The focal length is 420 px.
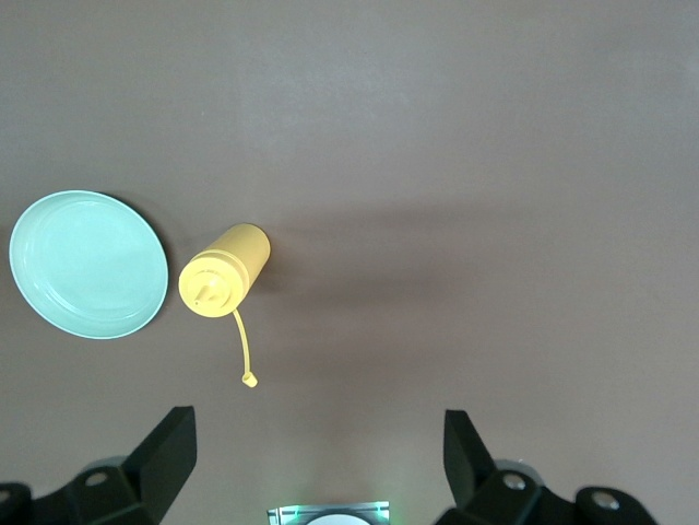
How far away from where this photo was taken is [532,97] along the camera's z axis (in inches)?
20.27

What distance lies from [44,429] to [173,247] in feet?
1.187

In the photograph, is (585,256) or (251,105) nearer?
(251,105)

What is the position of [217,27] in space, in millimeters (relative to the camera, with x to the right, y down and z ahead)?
(-156, -275, 488)

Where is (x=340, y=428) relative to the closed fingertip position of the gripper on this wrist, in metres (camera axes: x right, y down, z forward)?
(-0.007, 0.190, 0.479)

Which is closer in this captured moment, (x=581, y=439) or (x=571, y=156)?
(x=571, y=156)

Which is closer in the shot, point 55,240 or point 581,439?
point 55,240

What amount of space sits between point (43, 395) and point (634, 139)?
89.0 centimetres

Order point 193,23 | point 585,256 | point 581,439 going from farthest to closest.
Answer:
1. point 581,439
2. point 585,256
3. point 193,23

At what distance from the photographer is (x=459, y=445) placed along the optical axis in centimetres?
12.5

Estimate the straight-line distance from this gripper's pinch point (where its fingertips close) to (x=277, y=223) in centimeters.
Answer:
41.3

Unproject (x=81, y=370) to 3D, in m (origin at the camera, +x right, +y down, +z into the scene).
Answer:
(-0.392, 0.153, 0.607)

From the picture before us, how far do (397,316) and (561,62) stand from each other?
37.9 centimetres

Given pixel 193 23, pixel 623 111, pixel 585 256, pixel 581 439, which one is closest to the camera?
pixel 193 23

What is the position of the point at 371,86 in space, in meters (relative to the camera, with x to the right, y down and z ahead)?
(0.024, -0.214, 0.508)

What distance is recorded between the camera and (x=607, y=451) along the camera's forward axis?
0.664 meters

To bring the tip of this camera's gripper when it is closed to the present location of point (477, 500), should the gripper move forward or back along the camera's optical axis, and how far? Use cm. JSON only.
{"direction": "back", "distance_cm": 6.5}

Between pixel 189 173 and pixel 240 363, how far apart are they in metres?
0.273

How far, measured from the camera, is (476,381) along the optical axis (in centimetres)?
62.4

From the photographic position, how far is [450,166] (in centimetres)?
53.6

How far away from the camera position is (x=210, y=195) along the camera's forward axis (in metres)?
0.541

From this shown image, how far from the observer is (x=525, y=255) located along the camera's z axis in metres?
0.571

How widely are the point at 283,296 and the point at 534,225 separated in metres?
0.351

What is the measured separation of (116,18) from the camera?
483mm

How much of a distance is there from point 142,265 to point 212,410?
0.239 meters

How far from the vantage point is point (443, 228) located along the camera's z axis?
55.8 cm

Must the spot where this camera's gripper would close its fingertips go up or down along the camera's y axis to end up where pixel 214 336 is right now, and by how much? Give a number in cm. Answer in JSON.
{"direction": "down", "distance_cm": 4.2}
